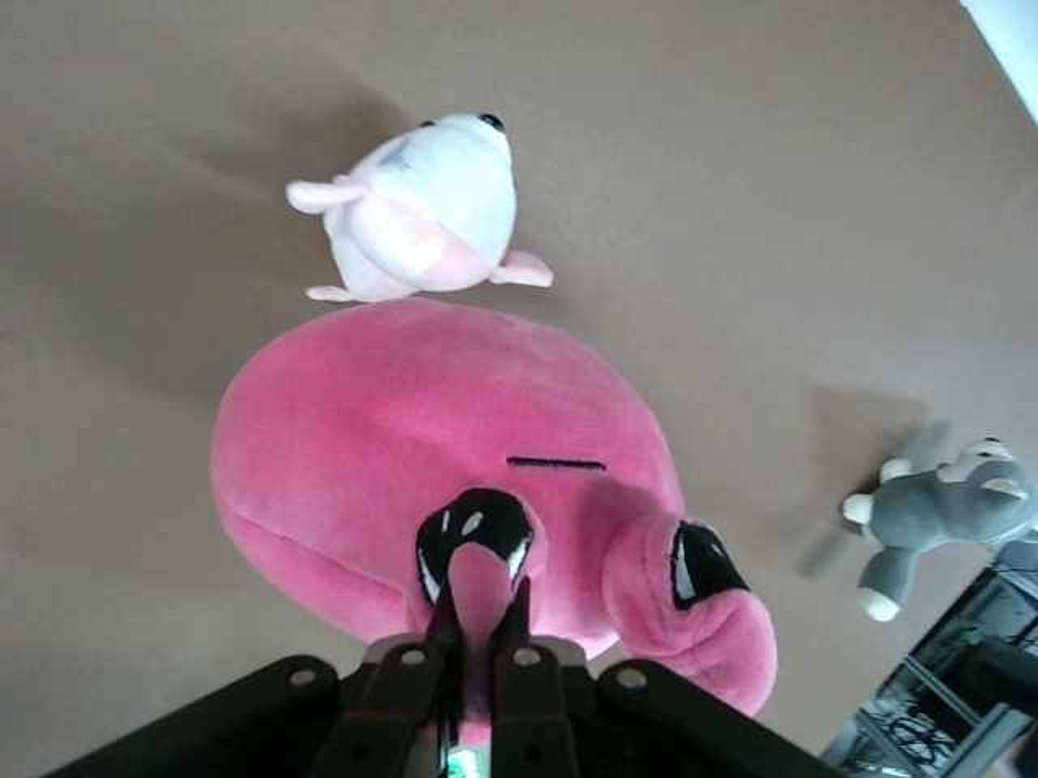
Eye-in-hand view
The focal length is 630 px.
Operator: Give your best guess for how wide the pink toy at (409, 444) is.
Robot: Maybe 16.1 cm.
